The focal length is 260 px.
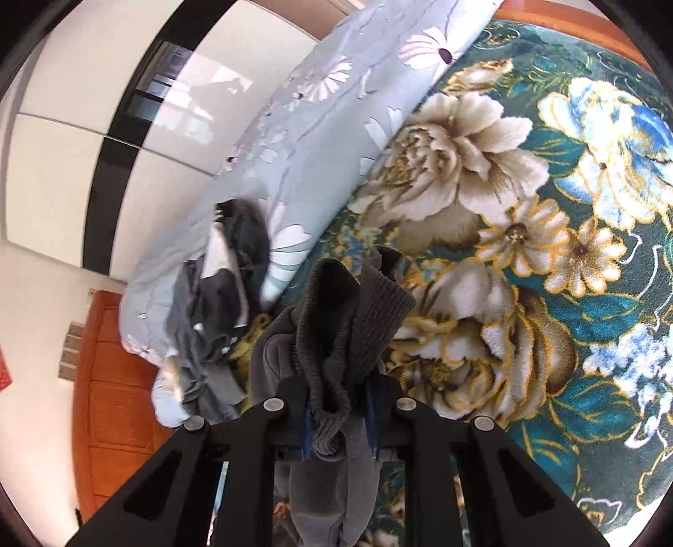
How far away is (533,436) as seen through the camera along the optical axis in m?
0.138

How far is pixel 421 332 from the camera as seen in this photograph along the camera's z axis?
25.0cm

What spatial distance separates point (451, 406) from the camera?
204mm

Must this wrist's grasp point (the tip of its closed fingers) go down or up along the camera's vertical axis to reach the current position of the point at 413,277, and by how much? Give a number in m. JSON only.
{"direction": "up", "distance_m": 0.050}

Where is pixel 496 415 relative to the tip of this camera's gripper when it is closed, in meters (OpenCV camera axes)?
(0.135, 0.071, 0.041)

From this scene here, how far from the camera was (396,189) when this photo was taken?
31.8cm

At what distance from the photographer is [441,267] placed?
0.249 metres

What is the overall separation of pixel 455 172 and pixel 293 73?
1029 mm

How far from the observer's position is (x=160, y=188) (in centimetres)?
124.7

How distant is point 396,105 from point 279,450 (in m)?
0.396

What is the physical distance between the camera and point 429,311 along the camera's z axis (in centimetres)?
25.0

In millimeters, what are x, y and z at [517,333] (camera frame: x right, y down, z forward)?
(153, 38, 178)

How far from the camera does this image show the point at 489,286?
20.7cm

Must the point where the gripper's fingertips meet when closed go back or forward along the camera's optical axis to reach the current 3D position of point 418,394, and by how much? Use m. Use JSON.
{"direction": "forward", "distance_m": 0.104}

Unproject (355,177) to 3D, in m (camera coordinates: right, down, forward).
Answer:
(0.028, -0.163, 0.353)

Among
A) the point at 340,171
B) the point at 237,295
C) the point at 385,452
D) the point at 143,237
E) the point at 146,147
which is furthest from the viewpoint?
the point at 143,237

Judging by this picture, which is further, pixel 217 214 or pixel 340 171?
pixel 217 214

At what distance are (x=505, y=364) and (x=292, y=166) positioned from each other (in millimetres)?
411

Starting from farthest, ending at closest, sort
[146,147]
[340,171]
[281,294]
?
[146,147], [281,294], [340,171]

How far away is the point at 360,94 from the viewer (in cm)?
31.9

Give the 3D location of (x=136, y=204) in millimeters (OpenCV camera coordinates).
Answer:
(-1288, -543, 1226)

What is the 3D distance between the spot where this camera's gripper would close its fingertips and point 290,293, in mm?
322

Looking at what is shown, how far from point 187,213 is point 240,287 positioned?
4.642 ft

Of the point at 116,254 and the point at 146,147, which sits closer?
the point at 146,147

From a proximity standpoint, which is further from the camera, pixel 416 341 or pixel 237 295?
pixel 237 295

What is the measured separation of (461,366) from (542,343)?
3.12 inches

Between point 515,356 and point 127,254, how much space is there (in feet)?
6.910
